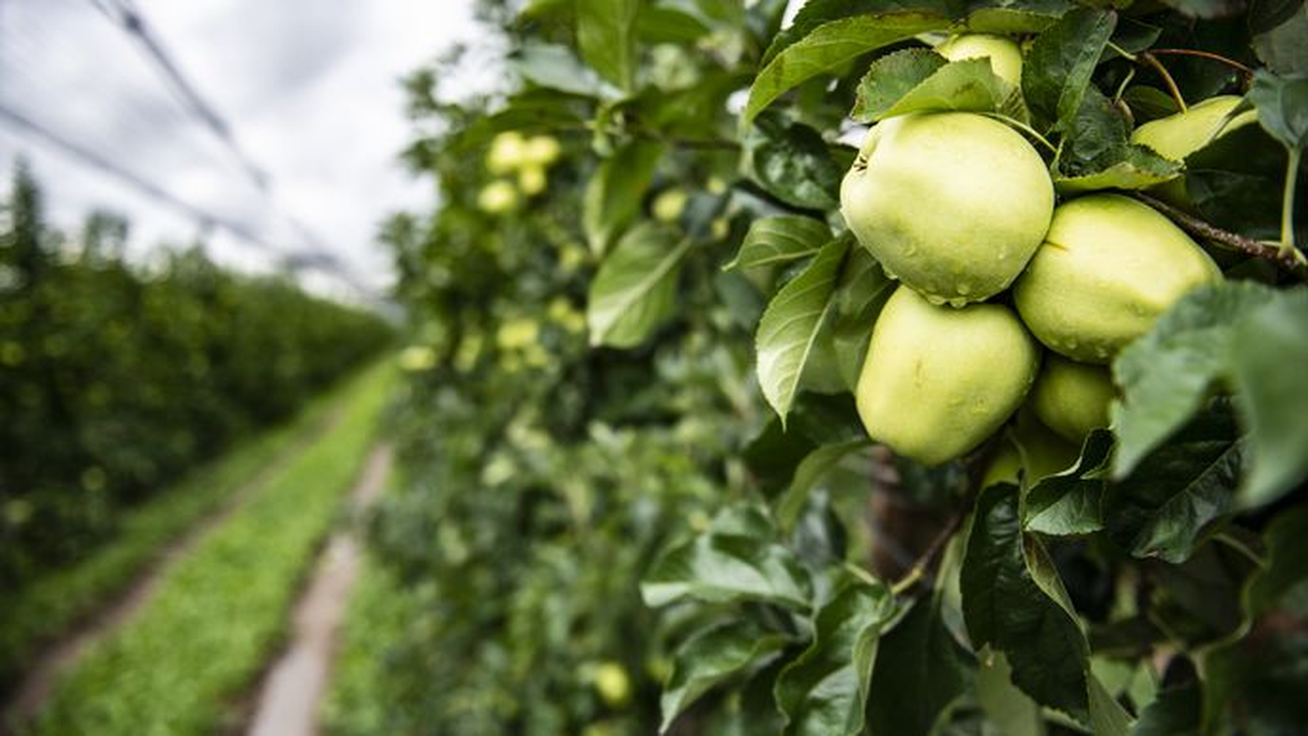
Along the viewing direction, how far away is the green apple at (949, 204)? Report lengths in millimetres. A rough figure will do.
319
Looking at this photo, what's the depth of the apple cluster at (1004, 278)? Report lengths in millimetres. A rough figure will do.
326
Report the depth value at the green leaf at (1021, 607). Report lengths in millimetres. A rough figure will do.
390
